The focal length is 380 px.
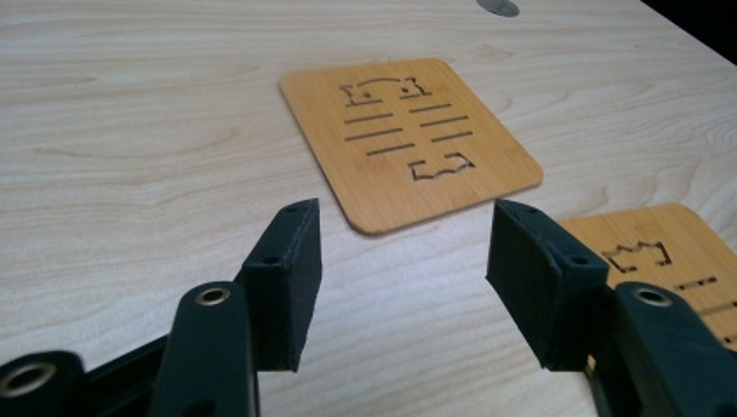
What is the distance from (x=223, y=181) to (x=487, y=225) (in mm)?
149

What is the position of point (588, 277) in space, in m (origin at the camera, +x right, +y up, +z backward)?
(0.041, -0.013, -0.070)

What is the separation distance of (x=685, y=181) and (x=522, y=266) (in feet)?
0.921

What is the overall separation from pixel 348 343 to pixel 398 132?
0.460 feet

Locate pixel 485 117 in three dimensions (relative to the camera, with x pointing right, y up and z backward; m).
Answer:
(0.086, 0.067, -0.276)

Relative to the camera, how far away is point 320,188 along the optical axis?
211 millimetres

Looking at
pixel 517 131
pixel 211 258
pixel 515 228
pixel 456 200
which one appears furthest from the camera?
pixel 517 131

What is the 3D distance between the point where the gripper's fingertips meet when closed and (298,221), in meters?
0.036

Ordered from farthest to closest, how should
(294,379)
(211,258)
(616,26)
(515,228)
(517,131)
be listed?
(616,26), (517,131), (211,258), (294,379), (515,228)

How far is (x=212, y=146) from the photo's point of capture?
214 millimetres

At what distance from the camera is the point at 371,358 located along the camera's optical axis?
6.35 inches

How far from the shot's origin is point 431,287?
18.7 centimetres

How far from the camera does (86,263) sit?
0.162 m

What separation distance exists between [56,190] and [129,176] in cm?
3.1

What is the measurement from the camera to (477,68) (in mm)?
318

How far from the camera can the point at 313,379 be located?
5.99 inches

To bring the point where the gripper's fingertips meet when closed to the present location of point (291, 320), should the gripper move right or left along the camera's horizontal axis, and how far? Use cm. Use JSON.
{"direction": "left", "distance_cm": 2.5}

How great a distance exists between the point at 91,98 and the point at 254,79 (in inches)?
3.75

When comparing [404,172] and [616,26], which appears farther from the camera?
[616,26]

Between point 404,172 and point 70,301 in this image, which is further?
point 404,172

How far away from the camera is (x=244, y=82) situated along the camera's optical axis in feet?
0.826

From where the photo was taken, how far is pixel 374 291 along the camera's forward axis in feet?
0.591

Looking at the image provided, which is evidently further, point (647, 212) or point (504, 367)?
point (647, 212)

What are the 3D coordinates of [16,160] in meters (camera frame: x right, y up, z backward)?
(-0.174, 0.024, -0.185)

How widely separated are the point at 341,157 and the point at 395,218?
51 mm

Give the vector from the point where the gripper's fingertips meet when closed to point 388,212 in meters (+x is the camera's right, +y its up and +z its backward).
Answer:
(0.001, 0.005, -0.094)

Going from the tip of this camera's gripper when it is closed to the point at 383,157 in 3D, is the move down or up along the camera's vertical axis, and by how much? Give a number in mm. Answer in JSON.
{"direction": "up", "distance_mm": 39}
